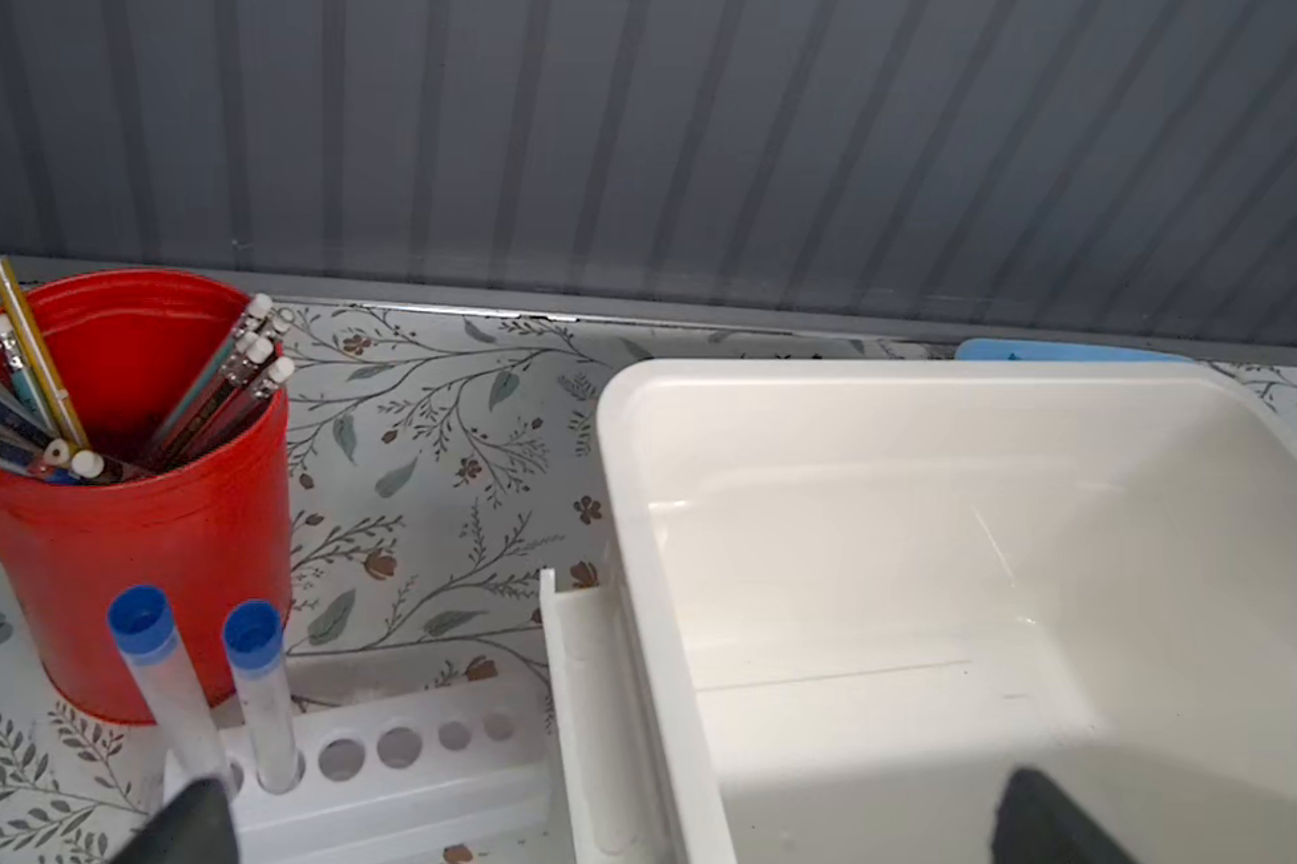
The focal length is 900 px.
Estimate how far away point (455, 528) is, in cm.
47.9
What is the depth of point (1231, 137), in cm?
64.5
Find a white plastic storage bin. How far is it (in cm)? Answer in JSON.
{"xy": [960, 570], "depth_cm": 47.5}
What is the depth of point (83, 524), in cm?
29.0
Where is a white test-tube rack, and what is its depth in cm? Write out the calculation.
Pixel: (419, 770)
Endpoints: (372, 701), (404, 860)
Size in the image = √((404 − 372)² + (860 − 701)²) = 162 px
Actual size ≈ 6.3 cm
Depth = focal length × actual size / size in the image = 900 × 6.3 / 162 = 35.0 cm
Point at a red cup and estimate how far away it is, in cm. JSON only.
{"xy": [189, 532], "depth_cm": 31.1}
